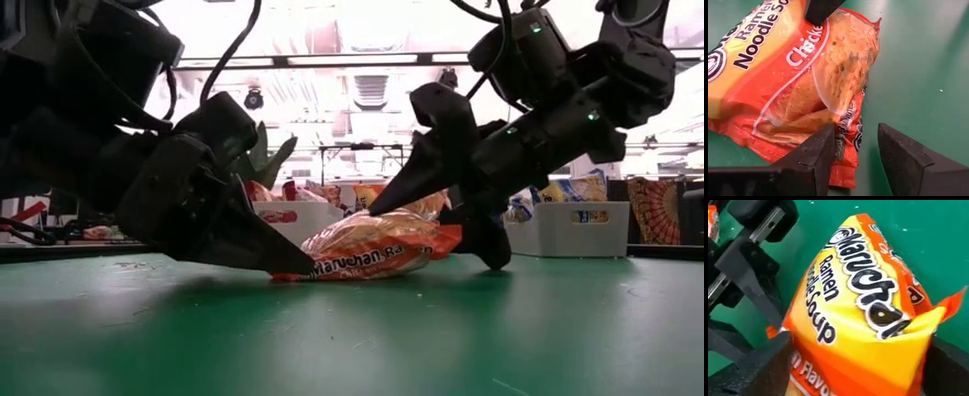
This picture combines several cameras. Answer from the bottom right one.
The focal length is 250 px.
**Question:** fingertips to the packet at 859,319 under 5.5 centimeters? Write 1 for yes and 0 for no.
**Answer:** 1

